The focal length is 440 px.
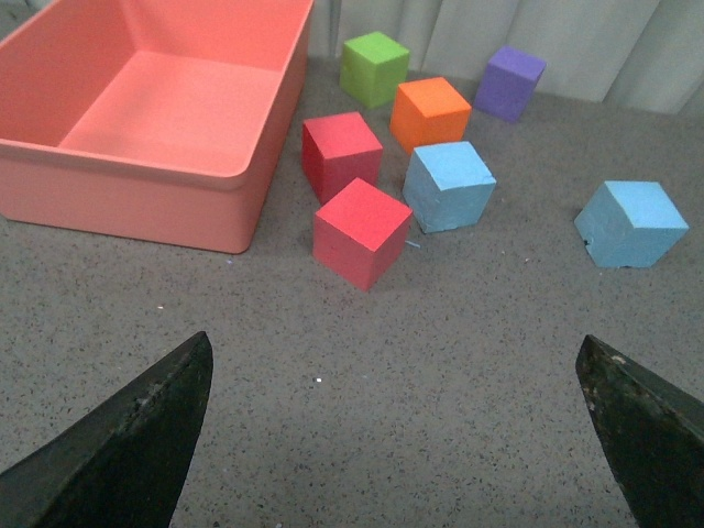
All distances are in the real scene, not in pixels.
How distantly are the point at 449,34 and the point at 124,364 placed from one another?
55.6 cm

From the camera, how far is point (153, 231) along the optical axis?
14.69 inches

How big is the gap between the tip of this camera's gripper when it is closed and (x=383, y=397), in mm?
238

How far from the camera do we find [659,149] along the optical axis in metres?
0.576

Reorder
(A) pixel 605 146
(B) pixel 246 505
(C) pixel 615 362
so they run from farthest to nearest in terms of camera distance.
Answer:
(A) pixel 605 146 > (B) pixel 246 505 > (C) pixel 615 362

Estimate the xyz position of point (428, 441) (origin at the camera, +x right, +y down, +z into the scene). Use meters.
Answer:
(0.055, 0.122, 0.311)

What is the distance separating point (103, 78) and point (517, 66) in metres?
0.498

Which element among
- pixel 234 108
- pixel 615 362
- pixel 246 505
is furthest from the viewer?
pixel 234 108

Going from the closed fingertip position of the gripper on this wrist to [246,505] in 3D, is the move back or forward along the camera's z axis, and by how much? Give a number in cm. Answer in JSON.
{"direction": "forward", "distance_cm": 17.3}

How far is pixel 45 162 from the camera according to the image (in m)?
0.313

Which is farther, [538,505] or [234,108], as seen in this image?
[234,108]

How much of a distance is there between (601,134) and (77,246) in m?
0.626

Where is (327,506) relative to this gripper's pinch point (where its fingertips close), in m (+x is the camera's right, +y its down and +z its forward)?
(-0.026, 0.132, 0.177)

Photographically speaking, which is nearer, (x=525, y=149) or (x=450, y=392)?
(x=450, y=392)

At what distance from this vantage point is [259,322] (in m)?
0.354

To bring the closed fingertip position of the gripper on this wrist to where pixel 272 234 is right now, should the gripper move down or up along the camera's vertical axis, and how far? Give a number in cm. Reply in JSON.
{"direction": "up", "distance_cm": 5.2}

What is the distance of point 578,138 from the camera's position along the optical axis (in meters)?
0.570

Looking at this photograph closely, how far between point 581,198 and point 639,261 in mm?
101

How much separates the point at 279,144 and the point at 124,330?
0.762 feet

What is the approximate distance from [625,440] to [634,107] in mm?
712

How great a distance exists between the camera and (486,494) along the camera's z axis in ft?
0.962

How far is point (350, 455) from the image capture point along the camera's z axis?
0.299 metres

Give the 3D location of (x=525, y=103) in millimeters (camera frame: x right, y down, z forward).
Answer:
(219, -210, 549)

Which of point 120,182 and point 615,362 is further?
point 120,182

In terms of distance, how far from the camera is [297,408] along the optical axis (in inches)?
12.39

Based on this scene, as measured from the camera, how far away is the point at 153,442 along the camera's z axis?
0.248 feet

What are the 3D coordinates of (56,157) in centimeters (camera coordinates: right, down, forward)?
(-20.9, -8.0, 30.9)
